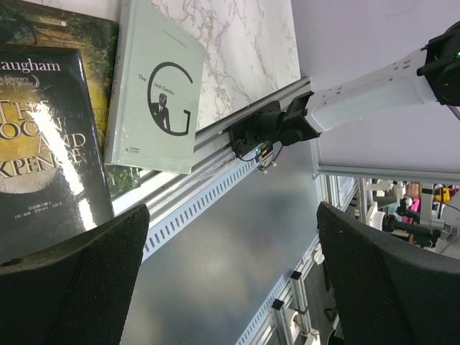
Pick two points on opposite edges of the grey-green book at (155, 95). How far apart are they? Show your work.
True size ≈ 21.3 cm
Edges: (147, 168), (165, 16)
Apparent size = √((165 − 147)² + (168 − 16)²) = 153 px
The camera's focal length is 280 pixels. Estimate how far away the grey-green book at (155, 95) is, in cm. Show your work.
Depth = focal length × true size / apparent size = 280 × 21.3 / 153 = 39.0 cm
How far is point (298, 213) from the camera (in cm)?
83.0
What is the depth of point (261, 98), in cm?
63.9
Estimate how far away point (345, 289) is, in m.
0.109
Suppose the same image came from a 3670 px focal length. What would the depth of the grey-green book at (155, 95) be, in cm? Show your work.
Depth = focal length × true size / apparent size = 3670 × 21.3 / 153 = 510.9 cm
